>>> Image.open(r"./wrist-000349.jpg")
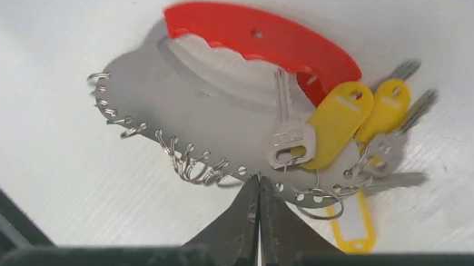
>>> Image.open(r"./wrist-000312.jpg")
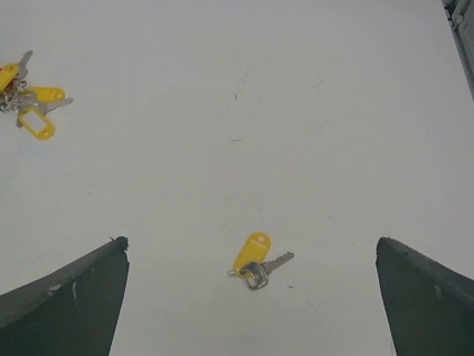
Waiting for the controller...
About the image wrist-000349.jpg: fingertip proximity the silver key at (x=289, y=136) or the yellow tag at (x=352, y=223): The silver key.
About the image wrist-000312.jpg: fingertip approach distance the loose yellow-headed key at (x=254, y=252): 0.131 metres.
